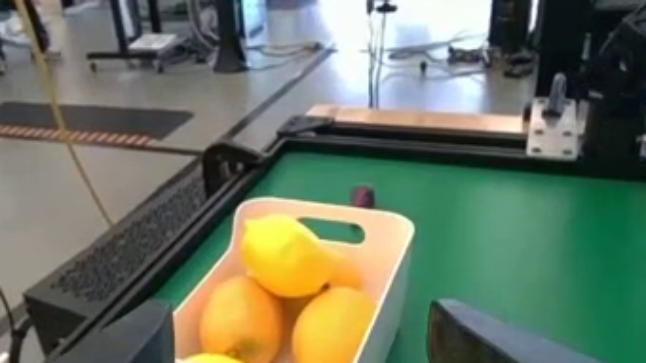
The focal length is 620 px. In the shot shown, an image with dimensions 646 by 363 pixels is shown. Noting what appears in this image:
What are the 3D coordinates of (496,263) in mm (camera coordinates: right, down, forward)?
(146, 71, 542)

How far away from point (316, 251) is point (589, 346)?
0.204 m

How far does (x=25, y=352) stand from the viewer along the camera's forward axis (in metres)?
1.386

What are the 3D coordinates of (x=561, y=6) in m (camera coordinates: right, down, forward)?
(0.433, -0.319, 1.219)

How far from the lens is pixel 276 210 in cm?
48.8

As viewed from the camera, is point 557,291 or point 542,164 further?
point 542,164

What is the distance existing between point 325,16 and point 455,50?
1.558 meters

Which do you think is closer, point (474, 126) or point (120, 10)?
point (474, 126)

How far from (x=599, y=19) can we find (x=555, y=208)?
0.669 meters

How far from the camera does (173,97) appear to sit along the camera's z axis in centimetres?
359.2

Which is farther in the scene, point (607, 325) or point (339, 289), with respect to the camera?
point (607, 325)

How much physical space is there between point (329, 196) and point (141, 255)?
1.950 feet

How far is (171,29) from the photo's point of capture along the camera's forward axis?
15.025ft

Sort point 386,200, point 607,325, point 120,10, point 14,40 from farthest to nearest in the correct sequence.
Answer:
point 14,40, point 120,10, point 386,200, point 607,325

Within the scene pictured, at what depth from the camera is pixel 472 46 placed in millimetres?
3750

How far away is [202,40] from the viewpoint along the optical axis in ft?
14.021

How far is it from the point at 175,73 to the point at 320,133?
343.4 cm

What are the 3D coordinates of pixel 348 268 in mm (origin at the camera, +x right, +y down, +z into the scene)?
(18, 65, 457)

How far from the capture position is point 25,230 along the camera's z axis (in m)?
2.297

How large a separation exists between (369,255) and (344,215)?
3.5 centimetres

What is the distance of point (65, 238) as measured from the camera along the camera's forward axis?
7.340 ft

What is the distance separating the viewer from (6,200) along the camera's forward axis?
100.28 inches

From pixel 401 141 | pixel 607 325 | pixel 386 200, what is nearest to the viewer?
pixel 607 325
